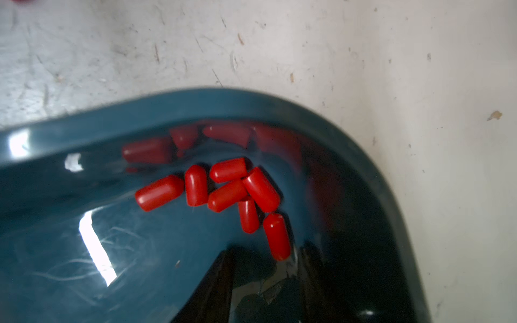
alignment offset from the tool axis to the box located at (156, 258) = 5 cm left, 1 cm up
